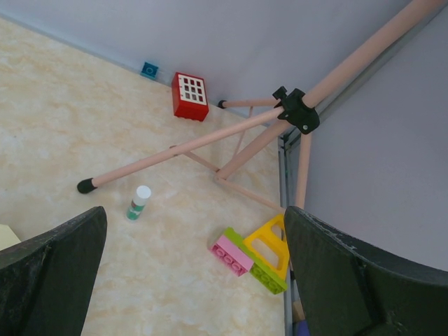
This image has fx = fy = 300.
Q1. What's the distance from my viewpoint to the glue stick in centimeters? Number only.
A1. 39.7

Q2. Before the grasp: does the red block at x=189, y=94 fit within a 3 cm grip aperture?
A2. no

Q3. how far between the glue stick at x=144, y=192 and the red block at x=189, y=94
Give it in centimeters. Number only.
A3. 28.4

